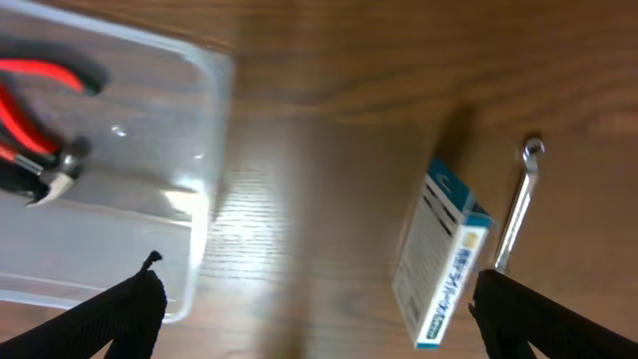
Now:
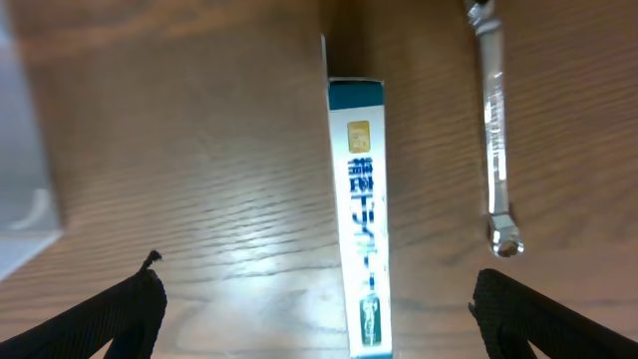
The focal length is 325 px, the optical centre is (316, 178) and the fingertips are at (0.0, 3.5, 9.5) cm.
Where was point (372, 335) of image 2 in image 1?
[433, 332]
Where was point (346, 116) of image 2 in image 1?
[468, 228]
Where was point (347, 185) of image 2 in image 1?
[453, 260]
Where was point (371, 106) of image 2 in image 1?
[480, 226]
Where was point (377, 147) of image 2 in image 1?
[476, 246]
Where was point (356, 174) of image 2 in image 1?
[459, 255]
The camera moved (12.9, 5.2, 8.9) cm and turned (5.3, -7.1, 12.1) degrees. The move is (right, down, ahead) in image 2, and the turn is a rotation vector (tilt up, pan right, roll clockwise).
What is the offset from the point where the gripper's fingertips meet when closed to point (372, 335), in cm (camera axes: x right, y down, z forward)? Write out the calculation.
Match in image 1: (433, 332)
Lens distortion: small
Corrected for the turn = (433, 332) rotated by (-5.3, 7.1, -12.1) degrees = (525, 345)
Disparity in x = 525 - 372 = 153 px
Pixels from centre = 525 - 316 = 209 px
Depth = (focal length · move right - pixels from centre · move ahead) / disparity = (325 · 12.9 - 209 · 8.9) / 153 = (4192.5 - 1860.1) / 153 = 2332.4 / 153 = 15.2 cm
Right of the camera = (x - centre x) · depth / focal length = (372 - 316) · 15.2 / 325 = 2.6 cm
Down from the camera = (y - centre y) · depth / focal length = (335 - 178) · 15.2 / 325 = 7.3 cm
Offset = (right, down, depth) - fingertips = (2.6, 7.3, 15.2) - (0.0, 3.5, 9.5) = (2.6, 3.8, 5.7) cm
Between the fingers? no
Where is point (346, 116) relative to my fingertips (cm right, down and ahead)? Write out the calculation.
Match in image 1: (468, 228)
Lens distortion: small
Corrected for the turn = (468, 228) rotated by (-5.3, 7.1, -12.1) degrees = (534, 223)
Disparity in x = 534 - 346 = 188 px
Pixels from centre = 534 - 316 = 218 px
Depth = (focal length · move right - pixels from centre · move ahead) / disparity = (325 · 12.9 - 218 · 8.9) / 188 = (4192.5 - 1940.2) / 188 = 2252.3 / 188 = 12.0 cm
Right of the camera = (x - centre x) · depth / focal length = (346 - 316) · 12.0 / 325 = 1.1 cm
Down from the camera = (y - centre y) · depth / focal length = (116 - 178) · 12.0 / 325 = -2.3 cm
Offset = (right, down, depth) - fingertips = (1.1, -2.3, 12.0) - (0.0, 3.5, 9.5) = (1.1, -5.8, 2.5) cm
Between the fingers? no
